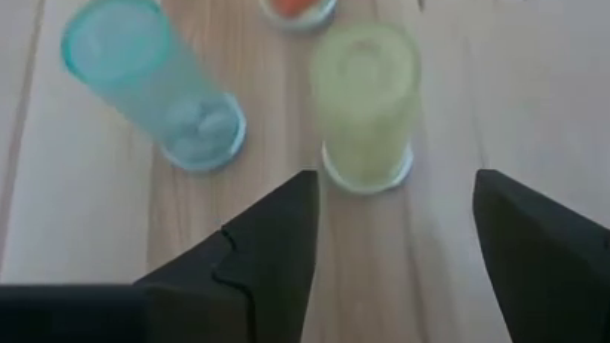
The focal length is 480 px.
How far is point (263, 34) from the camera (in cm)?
16.9
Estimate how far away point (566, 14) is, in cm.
16.8
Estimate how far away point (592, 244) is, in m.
0.070
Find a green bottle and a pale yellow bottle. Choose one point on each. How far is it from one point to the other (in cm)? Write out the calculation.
Green bottle: at (153, 82), depth ≈ 10.2 cm
Pale yellow bottle: at (365, 106), depth ≈ 9.5 cm
Difference across the image ≈ 4.5 cm
Depth difference = 10.2 - 9.5 = 0.7 cm
Distance = √(difference across the image² + depth difference²) = √(4.5² + 0.7²) = 4.6 cm
